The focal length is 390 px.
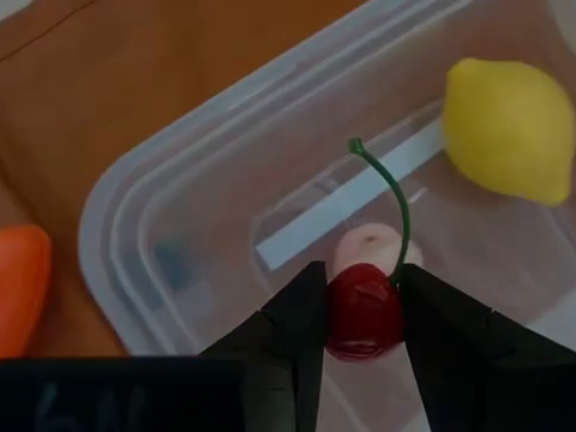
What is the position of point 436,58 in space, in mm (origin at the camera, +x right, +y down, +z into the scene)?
(65, -69, 163)

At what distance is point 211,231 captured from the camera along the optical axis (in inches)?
6.32

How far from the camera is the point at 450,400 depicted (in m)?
0.070

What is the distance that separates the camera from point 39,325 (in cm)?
16.0

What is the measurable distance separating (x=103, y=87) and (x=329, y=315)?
13.5cm

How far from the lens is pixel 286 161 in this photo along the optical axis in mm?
162

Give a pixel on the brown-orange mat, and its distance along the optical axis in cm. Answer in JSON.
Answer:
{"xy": [99, 83], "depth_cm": 16.7}

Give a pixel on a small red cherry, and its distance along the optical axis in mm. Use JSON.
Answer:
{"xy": [363, 309], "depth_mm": 93}

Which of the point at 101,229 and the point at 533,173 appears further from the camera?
the point at 101,229

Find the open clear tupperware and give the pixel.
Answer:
(133, 210)

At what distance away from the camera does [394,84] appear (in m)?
0.163

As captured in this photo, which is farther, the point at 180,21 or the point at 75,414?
the point at 180,21

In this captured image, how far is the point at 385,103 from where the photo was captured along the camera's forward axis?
16.2 cm

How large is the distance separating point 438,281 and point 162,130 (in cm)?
12.5

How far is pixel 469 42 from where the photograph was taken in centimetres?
16.3

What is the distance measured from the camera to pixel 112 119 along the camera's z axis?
0.166 m

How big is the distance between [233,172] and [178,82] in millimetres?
44

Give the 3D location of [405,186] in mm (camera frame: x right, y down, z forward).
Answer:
(49, -12, 159)

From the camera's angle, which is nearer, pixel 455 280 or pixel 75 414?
pixel 75 414

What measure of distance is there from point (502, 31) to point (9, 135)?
0.696ft
